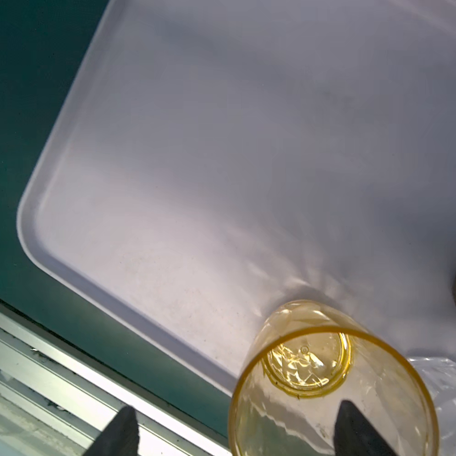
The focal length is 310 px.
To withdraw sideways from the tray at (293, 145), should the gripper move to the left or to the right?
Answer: Left.
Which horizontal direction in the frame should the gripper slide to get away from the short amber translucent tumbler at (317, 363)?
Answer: Left.
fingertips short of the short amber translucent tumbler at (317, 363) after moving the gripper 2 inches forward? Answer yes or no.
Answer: Yes.
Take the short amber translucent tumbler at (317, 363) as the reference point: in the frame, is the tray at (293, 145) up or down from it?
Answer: Up.
